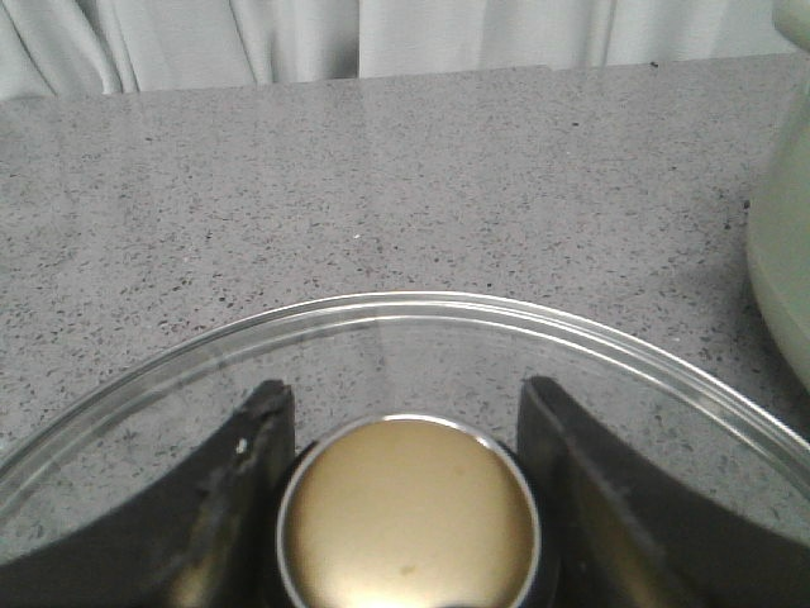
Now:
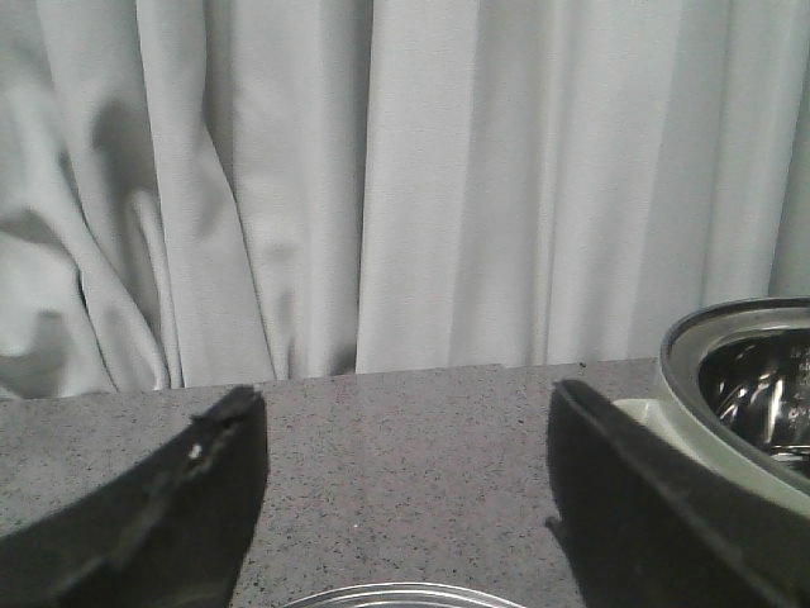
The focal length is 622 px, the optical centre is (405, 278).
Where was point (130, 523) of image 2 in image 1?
on the gripper
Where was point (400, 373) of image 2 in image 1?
[417, 76]
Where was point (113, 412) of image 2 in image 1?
[47, 116]
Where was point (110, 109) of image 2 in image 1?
out of view
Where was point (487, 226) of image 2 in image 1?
out of view
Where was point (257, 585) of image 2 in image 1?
[224, 300]
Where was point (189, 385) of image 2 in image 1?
[145, 88]
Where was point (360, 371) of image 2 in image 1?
[364, 75]
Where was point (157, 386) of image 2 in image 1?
[105, 90]
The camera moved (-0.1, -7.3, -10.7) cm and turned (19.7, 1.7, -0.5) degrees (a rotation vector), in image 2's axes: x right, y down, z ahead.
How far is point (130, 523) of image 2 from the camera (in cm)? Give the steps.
Same point in image 1: it moves with the camera, so can't triangulate
Estimated depth ≈ 6.8 cm
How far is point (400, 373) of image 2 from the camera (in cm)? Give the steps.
Same point in image 1: (417, 76)
Lens distortion: small
With the camera's turn undone = (417, 76) rotated by (-19.7, -1.7, 0.5) degrees = (399, 297)
Disparity in y = 297 - 373 = -76 px
Pixels from centre = 297 - 278 = 19 px
Depth = (focal length * move down - pixels from centre * move ahead) / disparity = (622 * (-7.3) - 19 * (-10.7)) / (-76) = (-4540.6 - (-203.3)) / (-76) = -4337.3 / (-76) = 57.1 cm
